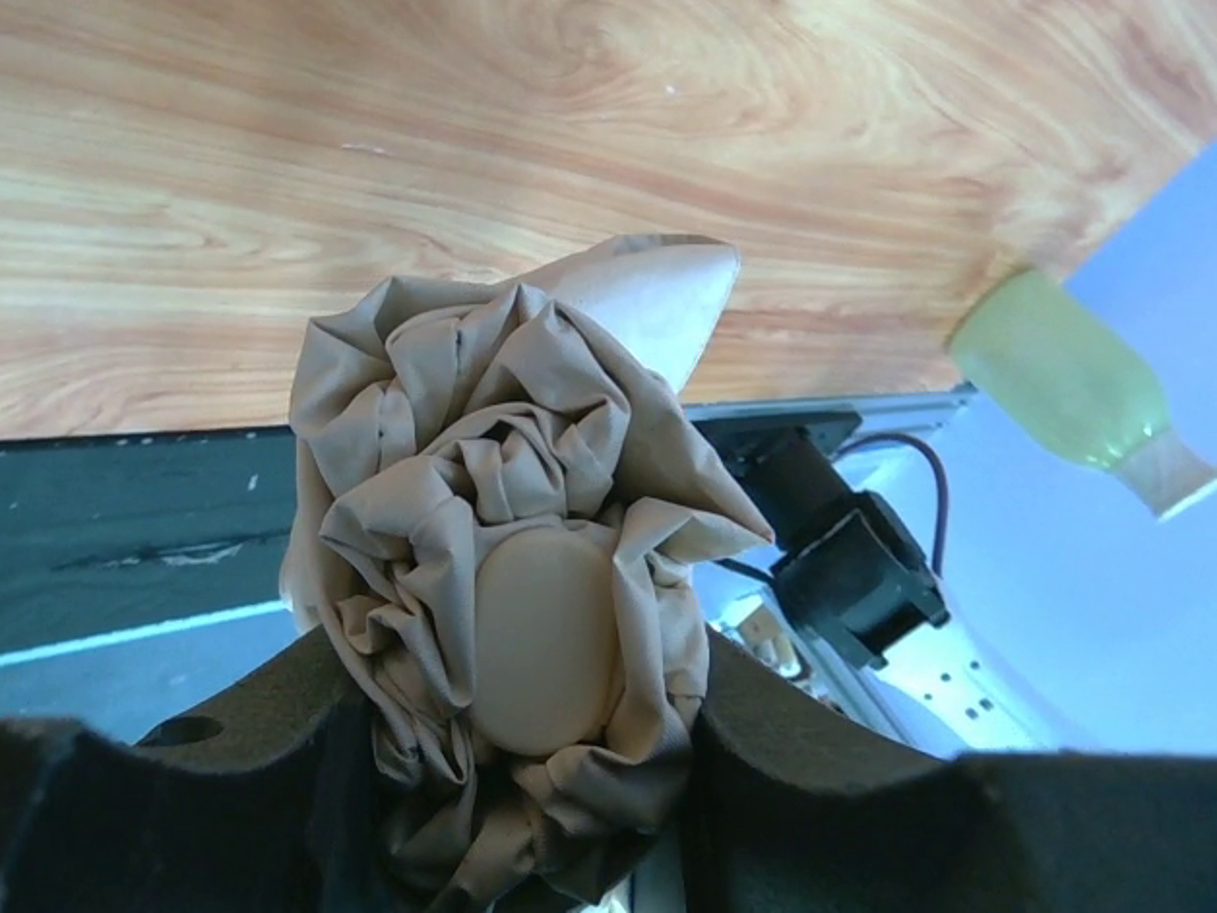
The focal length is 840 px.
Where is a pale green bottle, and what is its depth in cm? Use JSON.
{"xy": [1074, 373], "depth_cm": 56.1}
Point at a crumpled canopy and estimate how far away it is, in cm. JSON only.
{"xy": [508, 435], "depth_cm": 9.8}
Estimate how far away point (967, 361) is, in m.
0.62
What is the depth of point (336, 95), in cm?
22.6
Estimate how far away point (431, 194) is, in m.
0.27
